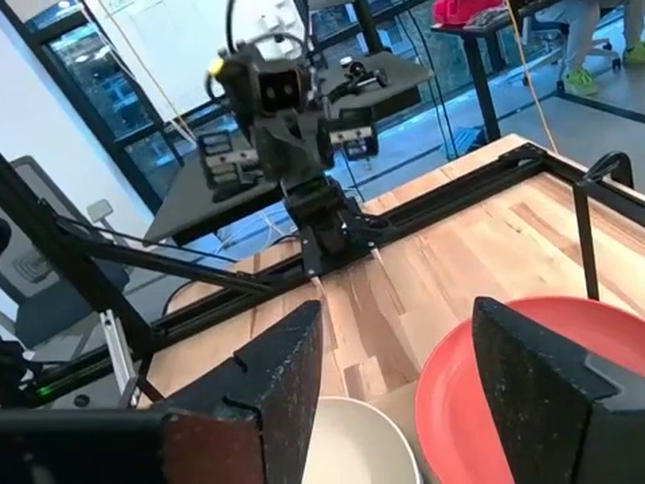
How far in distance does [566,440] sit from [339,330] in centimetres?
54.3

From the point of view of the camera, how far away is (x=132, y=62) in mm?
2931

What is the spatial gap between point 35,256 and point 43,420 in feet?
8.505

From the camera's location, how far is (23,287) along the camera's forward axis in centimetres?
221.6

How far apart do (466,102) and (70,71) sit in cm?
296.5

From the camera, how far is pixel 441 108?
3.488 meters

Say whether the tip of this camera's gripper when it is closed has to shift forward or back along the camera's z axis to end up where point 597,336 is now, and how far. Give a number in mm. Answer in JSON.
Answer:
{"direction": "forward", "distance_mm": 235}

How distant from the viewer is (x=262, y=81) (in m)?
0.436

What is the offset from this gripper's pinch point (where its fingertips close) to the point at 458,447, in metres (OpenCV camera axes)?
(0.085, 0.137, 0.216)

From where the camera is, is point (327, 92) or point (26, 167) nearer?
point (327, 92)

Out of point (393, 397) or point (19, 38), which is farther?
point (19, 38)

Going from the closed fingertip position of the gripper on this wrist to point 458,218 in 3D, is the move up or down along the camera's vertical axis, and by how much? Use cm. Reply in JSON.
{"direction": "up", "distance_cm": 5.7}

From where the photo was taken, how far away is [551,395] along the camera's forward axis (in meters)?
0.067

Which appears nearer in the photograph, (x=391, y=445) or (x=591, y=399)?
(x=591, y=399)

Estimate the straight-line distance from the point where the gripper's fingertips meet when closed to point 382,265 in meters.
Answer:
0.578

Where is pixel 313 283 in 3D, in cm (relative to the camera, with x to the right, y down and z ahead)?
(-1.2, 6.7, 72.2)

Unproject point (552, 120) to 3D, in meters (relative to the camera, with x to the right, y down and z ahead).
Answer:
(1.576, -0.833, 2.855)

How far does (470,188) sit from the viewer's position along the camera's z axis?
2.381 feet

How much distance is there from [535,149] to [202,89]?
272.1 cm

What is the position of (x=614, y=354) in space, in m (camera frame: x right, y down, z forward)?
(0.232, 0.089, 0.326)

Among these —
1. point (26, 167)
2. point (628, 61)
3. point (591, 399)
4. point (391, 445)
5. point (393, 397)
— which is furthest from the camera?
point (628, 61)

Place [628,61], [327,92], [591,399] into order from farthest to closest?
[628,61], [327,92], [591,399]

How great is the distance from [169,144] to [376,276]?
119.76 inches

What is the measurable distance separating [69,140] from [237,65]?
319.2 centimetres

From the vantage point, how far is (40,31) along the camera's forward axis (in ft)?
10.079

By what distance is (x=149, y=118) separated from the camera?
131.65 inches

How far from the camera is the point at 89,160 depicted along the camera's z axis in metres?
3.247
